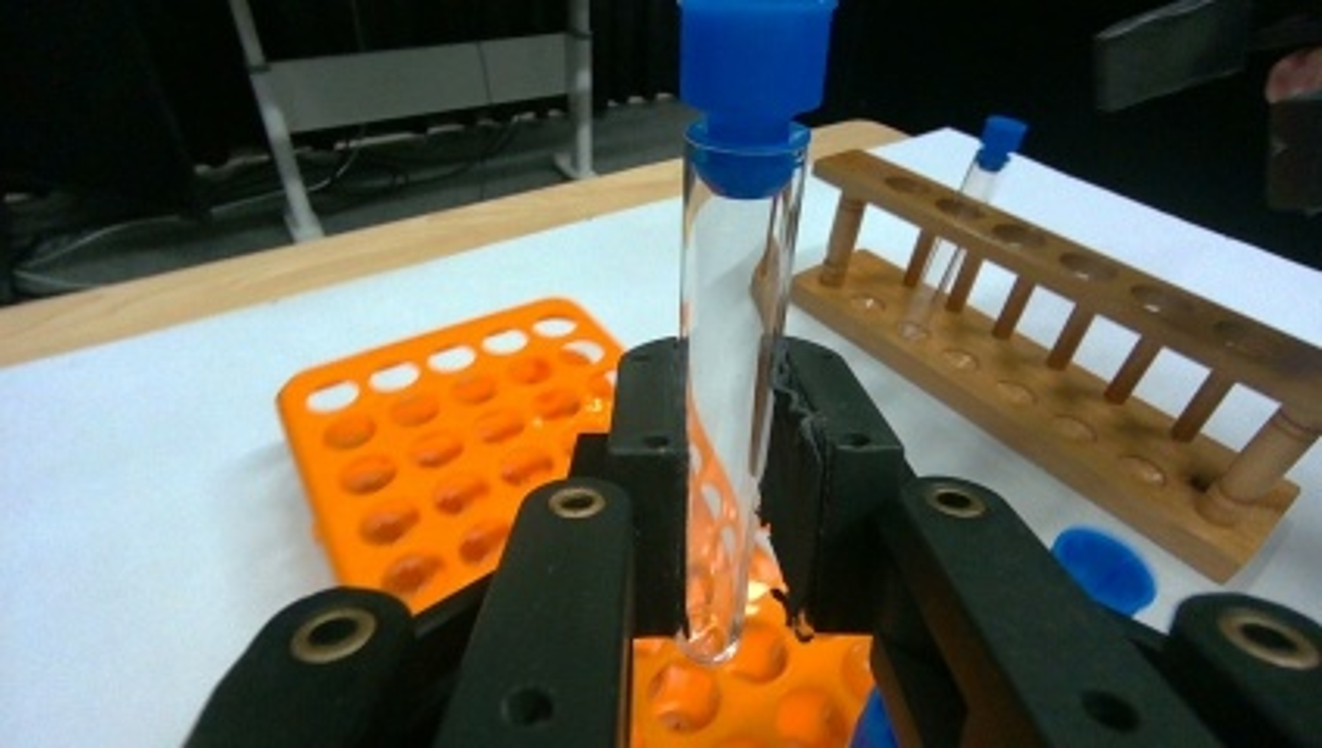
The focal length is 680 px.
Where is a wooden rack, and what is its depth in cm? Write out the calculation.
Pixel: (1198, 493)
Edges: (1007, 444), (1091, 249)
Apparent size = √((1091 - 1007)² + (444 - 249)²) = 212 px
Actual size ≈ 9.2 cm
Distance from the camera = focal length × actual size / apparent size = 680 × 9.2 / 212 = 29.5 cm
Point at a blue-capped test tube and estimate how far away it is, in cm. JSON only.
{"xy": [749, 38], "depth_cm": 6.0}
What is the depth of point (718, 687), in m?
0.17
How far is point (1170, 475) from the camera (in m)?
0.29
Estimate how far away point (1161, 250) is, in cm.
47.4
